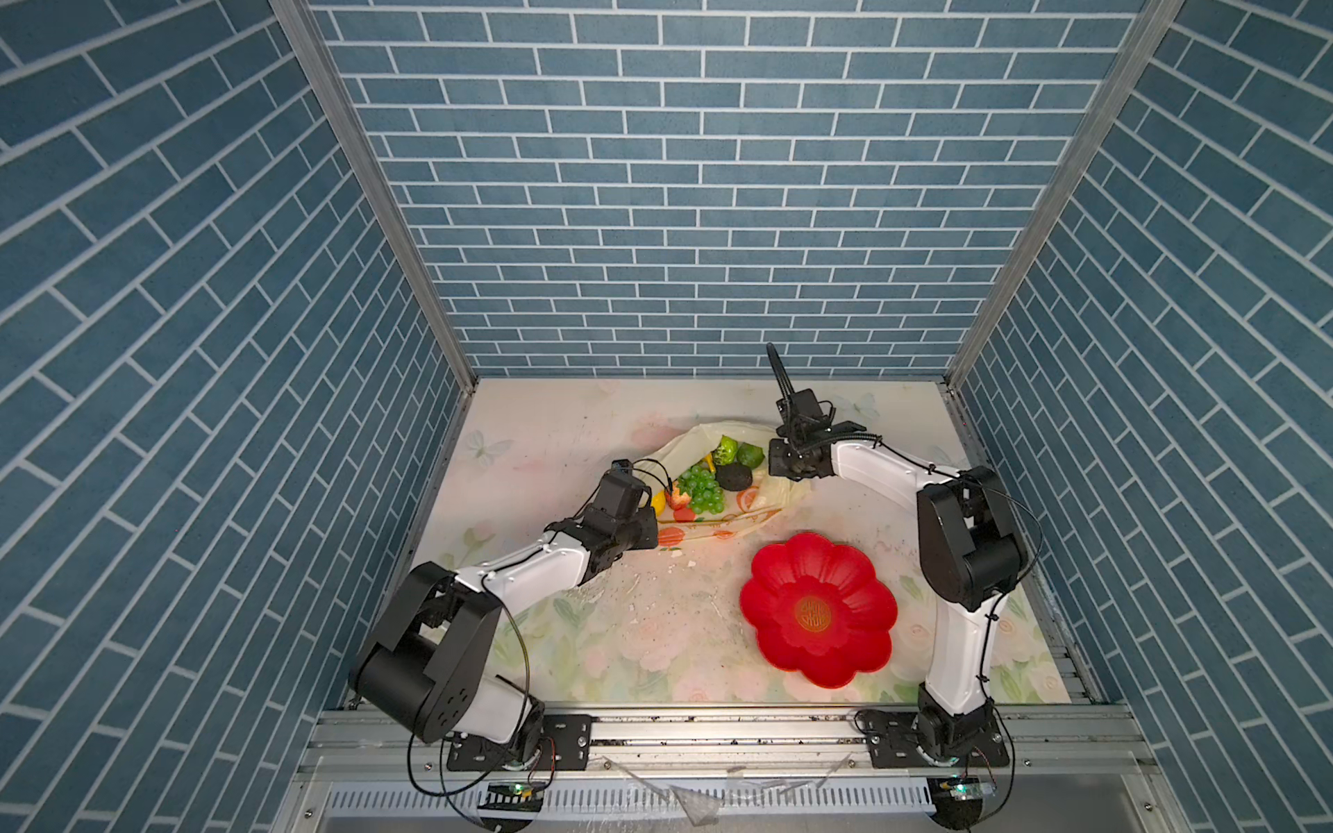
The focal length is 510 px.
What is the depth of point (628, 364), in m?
1.243
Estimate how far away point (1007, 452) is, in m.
1.083
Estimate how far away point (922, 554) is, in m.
0.580
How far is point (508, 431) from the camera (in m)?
1.132
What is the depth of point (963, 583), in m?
0.528
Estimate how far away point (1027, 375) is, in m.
1.014
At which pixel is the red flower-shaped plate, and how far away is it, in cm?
(816, 607), 88.0 cm
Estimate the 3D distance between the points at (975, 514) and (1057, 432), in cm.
48.7
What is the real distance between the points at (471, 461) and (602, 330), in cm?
40.3
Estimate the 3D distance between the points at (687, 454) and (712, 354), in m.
0.350
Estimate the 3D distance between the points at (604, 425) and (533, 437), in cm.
15.5
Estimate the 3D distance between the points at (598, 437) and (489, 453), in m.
0.232
